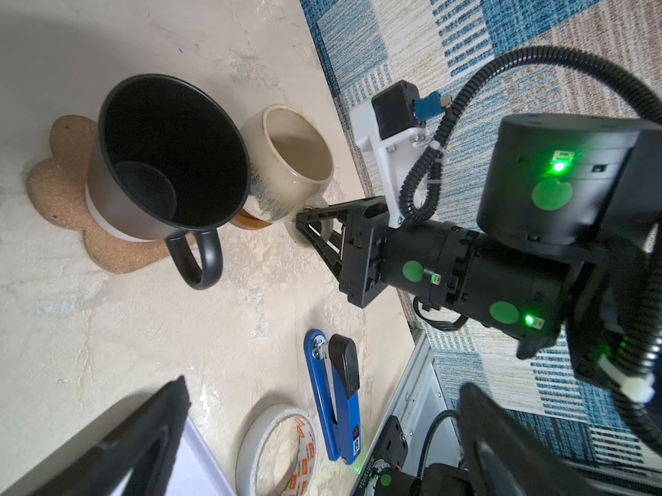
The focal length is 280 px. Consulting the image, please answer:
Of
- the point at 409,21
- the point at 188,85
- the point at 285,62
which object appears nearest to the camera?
the point at 188,85

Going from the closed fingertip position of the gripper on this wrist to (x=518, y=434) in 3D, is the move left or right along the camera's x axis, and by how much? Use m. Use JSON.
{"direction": "right", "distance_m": 0.050}

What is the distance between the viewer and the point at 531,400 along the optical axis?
56.9 centimetres

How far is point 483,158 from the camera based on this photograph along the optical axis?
464mm

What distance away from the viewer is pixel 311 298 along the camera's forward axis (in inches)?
15.00

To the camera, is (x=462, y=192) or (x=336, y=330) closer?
(x=336, y=330)

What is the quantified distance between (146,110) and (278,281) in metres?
0.214

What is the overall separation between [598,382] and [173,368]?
0.291 meters

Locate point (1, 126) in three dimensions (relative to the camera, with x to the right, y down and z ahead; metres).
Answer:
(-0.224, -0.077, 0.176)

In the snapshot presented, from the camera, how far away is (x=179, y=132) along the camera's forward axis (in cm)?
20.1

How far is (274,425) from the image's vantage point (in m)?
0.279

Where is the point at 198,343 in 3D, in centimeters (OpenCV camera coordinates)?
(-12.4, 8.3, 25.7)

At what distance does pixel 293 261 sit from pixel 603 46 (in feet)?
1.511

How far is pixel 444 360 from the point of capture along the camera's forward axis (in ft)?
2.136

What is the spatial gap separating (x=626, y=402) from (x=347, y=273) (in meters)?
0.156

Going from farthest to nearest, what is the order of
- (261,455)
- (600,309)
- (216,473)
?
(261,455), (216,473), (600,309)

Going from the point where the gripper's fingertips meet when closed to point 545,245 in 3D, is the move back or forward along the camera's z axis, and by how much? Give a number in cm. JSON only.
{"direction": "forward", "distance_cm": 5.4}

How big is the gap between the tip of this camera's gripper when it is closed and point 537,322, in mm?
143

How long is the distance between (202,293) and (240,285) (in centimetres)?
4.3

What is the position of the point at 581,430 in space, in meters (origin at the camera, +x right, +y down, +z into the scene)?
(0.462, 0.315, 0.540)

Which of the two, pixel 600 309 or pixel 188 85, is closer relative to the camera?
pixel 600 309

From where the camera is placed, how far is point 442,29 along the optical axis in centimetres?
43.3

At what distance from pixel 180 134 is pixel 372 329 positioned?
397 mm

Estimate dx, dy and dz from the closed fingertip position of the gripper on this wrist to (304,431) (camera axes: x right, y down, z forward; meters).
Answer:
(-0.027, 0.148, 0.228)

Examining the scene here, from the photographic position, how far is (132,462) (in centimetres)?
6.8

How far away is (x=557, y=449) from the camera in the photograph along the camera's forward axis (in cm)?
58.2

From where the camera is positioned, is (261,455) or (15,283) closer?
(15,283)
